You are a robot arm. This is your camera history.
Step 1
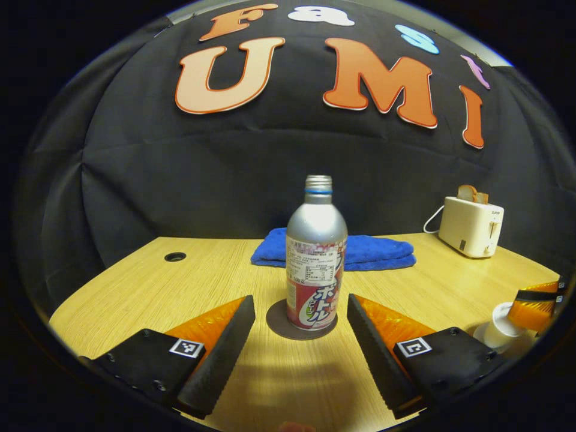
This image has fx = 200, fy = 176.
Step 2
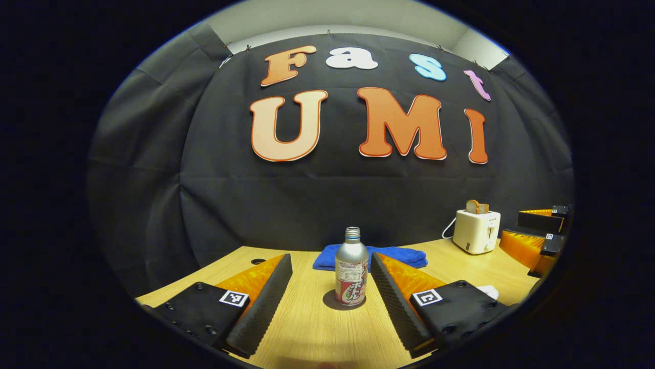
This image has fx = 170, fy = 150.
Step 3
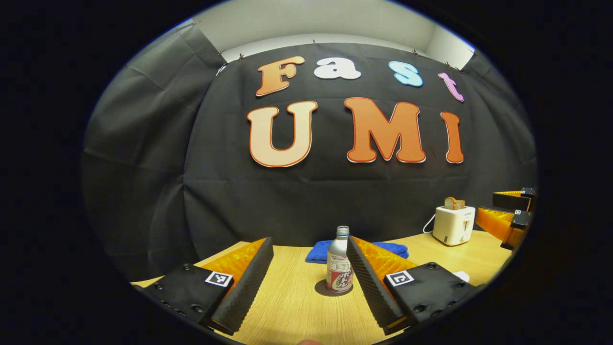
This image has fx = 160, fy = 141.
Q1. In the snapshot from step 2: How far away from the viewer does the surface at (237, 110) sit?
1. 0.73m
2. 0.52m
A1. 2

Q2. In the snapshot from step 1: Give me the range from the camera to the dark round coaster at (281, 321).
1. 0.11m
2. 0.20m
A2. 2

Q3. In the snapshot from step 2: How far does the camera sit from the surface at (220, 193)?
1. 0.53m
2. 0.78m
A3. 1

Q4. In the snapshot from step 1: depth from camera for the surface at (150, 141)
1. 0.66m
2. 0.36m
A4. 2

